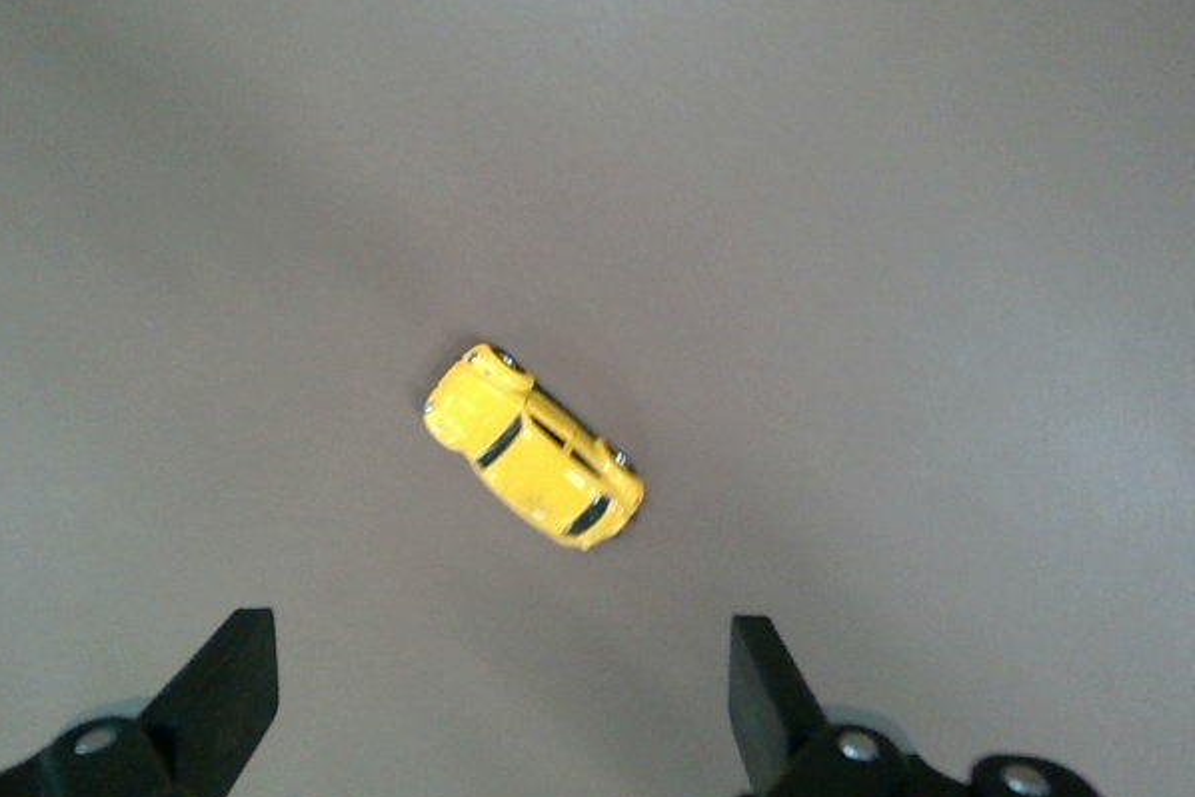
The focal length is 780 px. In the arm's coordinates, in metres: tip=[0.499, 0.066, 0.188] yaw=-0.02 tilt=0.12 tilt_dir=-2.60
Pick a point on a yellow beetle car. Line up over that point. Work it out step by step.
Yellow beetle car: at (558, 474)
Where the gripper would land: (577, 402)
Error right in the picture ≈ -0.006 m
Error up in the picture ≈ -0.023 m
Picture right, in the arm's axes = (cos(yaw), sin(yaw)) = (cos(-0.02), sin(-0.02)) = (1.000, -0.020)
Picture up, in the arm's axes = (-sin(yaw), cos(yaw)) = (0.020, 1.000)
Move = error right * picture right + error up * picture up = -0.006 * (1.000, -0.020) + (-0.023) * (0.020, 1.000) = (-0.006, -0.023) m
New position = tip + move = (0.499, 0.066) + (-0.006, -0.023) = (0.493, 0.043) m
Length of the move = sqrt((-0.006)^2 + (-0.023)^2) = 0.024 m
Lined up before moving (within 0.02 m)? 0.024 >= 0.02, so no
